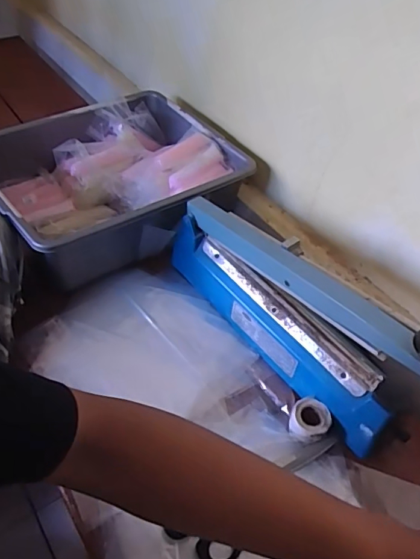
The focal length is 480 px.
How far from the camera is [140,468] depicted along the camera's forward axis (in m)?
0.355

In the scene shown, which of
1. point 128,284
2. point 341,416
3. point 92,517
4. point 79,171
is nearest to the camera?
point 92,517

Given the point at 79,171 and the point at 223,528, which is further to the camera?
the point at 79,171

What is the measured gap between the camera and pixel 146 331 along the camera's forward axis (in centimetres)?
66.7

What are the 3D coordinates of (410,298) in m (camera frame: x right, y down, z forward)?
(0.275, 0.026, 0.662)

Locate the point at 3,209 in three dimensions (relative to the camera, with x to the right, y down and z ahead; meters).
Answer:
(-0.282, -0.096, 0.641)

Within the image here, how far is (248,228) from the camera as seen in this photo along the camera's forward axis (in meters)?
0.655

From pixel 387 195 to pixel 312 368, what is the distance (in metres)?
0.257

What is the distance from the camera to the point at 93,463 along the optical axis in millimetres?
351

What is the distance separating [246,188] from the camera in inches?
33.39

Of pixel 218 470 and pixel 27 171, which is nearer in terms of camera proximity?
pixel 218 470

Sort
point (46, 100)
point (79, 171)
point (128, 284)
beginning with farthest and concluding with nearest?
point (46, 100)
point (79, 171)
point (128, 284)

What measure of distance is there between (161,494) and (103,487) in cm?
4.3

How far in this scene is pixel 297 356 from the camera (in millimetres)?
608

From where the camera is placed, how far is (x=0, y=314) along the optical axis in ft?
1.968

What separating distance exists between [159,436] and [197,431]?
3.1 centimetres

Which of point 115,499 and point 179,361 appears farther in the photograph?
point 179,361

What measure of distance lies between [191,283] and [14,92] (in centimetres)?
79.4

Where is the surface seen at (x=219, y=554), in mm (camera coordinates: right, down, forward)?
(10, 279, 483)

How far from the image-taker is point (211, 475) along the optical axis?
0.358 m

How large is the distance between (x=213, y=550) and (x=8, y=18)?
5.172 ft

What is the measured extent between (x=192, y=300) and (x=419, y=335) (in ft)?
1.110

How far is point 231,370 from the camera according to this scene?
64.0 centimetres
